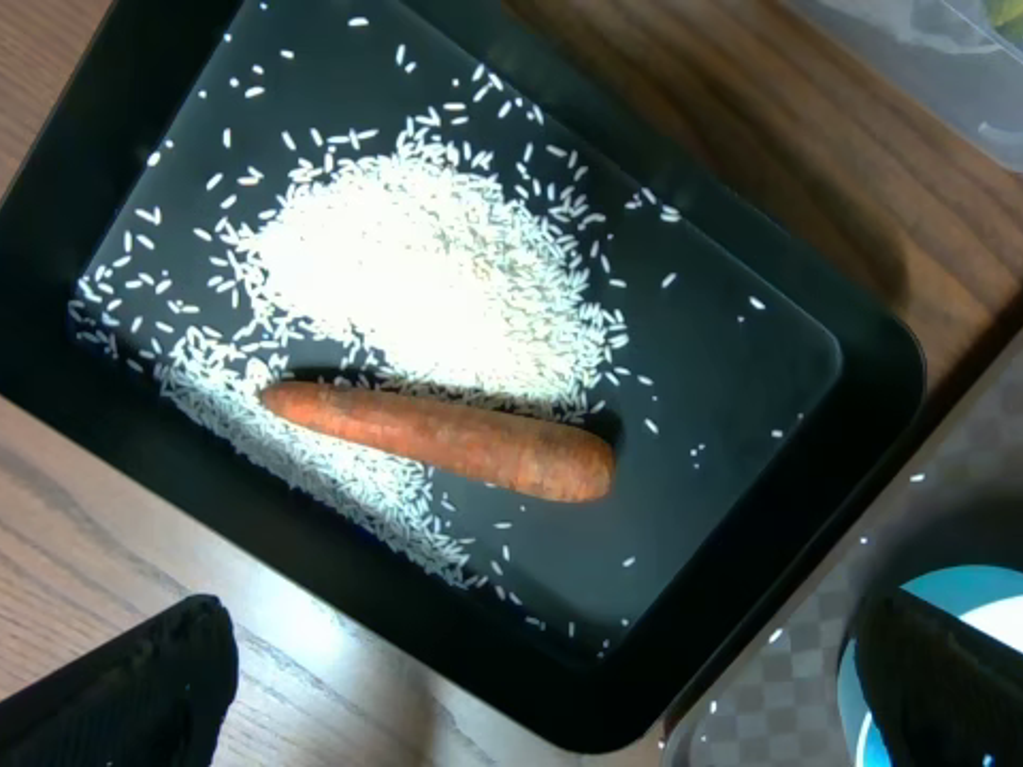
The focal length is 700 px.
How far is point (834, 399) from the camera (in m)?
0.258
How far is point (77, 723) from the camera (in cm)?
6.6
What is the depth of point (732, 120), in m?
0.244
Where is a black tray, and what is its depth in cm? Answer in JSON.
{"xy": [721, 525], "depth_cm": 26.9}
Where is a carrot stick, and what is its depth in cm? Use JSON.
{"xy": [542, 459], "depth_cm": 24.1}
